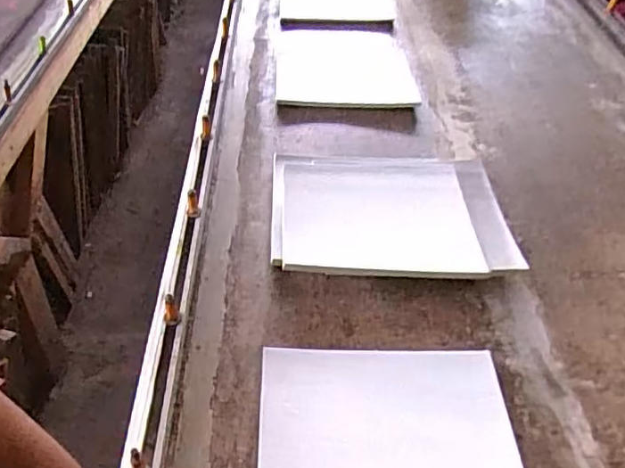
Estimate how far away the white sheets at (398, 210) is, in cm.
87.0
